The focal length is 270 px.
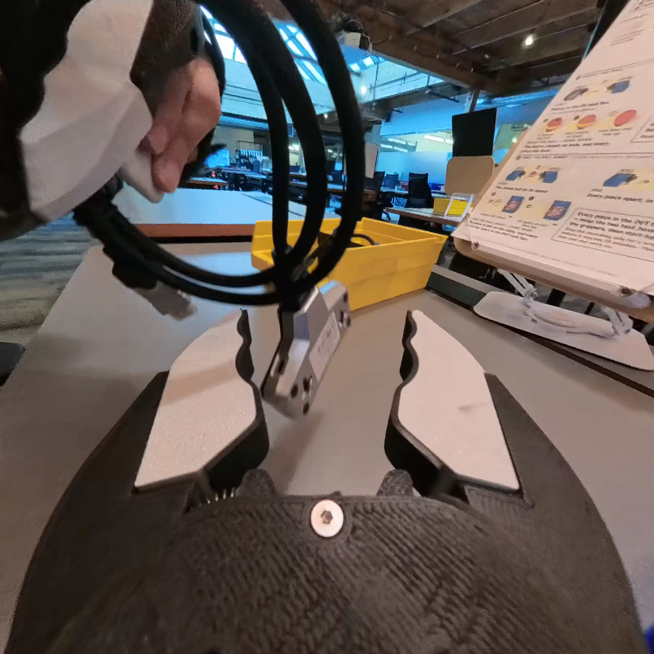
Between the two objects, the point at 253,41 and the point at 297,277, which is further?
the point at 297,277

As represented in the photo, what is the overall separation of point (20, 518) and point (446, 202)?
260.2cm

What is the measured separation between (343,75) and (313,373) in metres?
0.13

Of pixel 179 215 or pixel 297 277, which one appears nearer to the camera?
pixel 297 277

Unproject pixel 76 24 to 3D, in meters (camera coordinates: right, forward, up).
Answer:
(-0.086, 0.094, 0.103)

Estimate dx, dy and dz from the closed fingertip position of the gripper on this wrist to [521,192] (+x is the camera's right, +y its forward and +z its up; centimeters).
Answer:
(29.2, 26.7, 19.3)

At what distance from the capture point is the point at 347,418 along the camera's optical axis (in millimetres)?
237

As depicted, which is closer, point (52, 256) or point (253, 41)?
point (253, 41)

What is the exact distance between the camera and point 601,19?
0.55 m

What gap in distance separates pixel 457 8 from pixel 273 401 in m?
6.39

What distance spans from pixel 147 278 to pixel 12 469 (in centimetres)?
16.3

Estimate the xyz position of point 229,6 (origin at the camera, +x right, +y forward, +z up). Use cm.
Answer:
(-2.3, 6.6, 7.7)

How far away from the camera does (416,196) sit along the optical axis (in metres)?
4.22

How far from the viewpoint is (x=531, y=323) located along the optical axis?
0.43 metres

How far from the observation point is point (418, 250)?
1.513 ft

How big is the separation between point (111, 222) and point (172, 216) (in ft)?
2.49

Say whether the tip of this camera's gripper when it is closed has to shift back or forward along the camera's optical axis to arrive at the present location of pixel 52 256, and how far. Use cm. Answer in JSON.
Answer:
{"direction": "forward", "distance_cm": 242.0}

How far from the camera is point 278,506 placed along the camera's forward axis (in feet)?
0.17

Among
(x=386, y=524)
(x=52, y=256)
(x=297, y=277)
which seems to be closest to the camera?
(x=386, y=524)

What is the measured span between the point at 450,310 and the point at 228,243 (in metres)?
0.57

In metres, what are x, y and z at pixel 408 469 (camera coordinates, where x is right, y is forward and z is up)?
(0.021, 0.071, -0.037)

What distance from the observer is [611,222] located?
0.32 metres

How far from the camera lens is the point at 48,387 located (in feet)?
0.78

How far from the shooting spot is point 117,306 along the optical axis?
0.37 meters

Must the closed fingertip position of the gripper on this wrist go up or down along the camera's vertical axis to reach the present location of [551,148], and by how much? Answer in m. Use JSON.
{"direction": "up", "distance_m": 0.251}

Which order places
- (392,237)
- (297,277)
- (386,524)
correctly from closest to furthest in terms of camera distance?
(386,524) < (297,277) < (392,237)

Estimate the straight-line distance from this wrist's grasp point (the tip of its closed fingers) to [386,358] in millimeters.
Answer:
196
